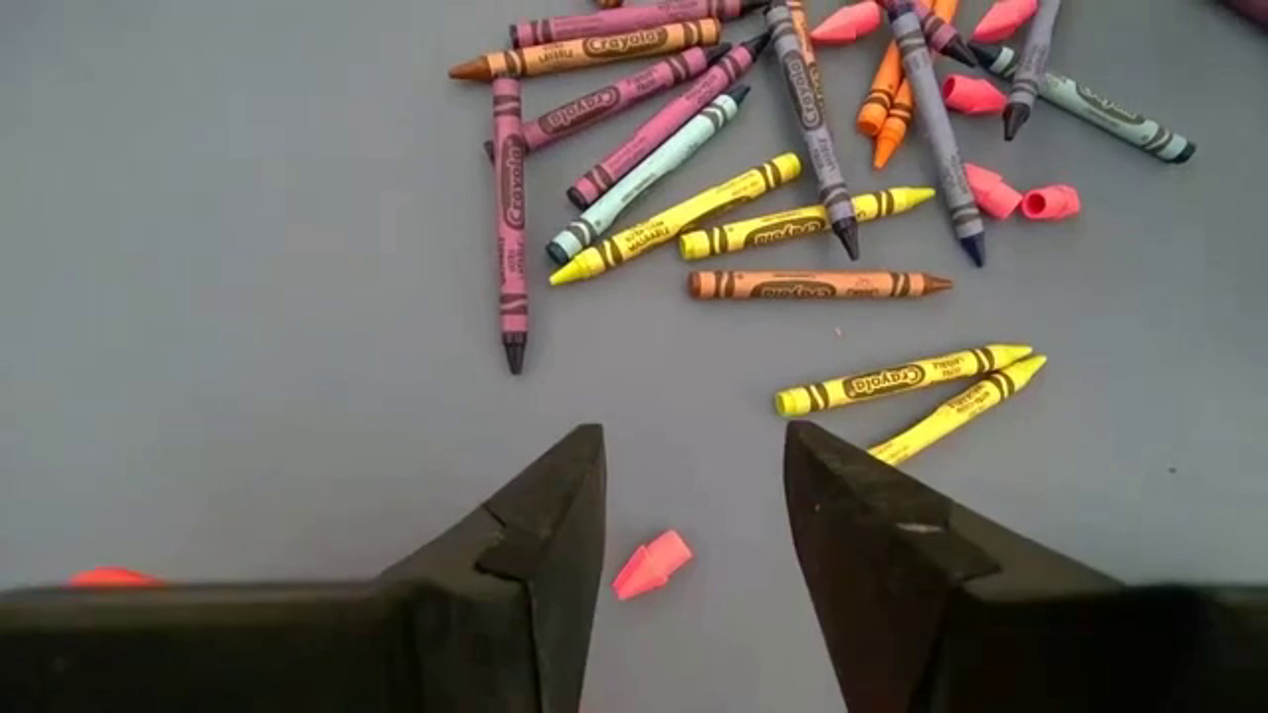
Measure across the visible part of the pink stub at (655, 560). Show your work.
Real size ≈ 2.6 cm
Opposite edges: (617, 597), (682, 536)
Apparent size = √((682 - 617)² + (597 - 536)²) = 89 px
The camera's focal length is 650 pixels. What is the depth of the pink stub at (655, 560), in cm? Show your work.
Distance from the camera = focal length × real size / apparent size = 650 × 2.6 / 89 = 19.0 cm
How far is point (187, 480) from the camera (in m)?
0.187
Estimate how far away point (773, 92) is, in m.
0.225
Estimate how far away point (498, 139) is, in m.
0.200
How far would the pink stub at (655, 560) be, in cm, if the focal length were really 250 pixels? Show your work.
Distance from the camera = focal length × real size / apparent size = 250 × 2.6 / 89 = 7.3 cm
